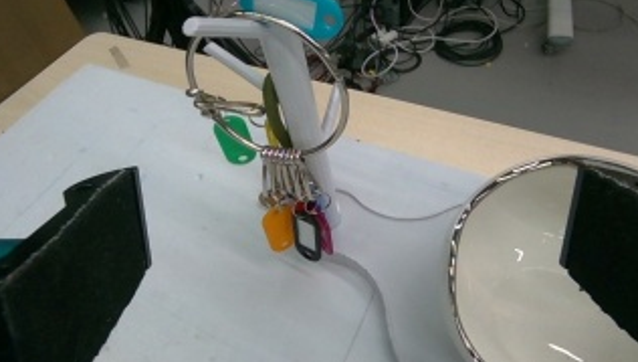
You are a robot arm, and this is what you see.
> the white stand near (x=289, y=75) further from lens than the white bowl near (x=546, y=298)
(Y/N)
N.
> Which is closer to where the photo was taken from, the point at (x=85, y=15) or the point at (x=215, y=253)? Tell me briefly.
Going with the point at (x=215, y=253).
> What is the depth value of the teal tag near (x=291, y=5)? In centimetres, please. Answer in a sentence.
I'd say 18.3 cm.
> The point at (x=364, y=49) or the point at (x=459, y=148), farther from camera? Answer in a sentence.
My answer is the point at (x=364, y=49).
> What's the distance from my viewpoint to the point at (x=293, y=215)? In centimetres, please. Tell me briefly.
28.7 cm from the camera.
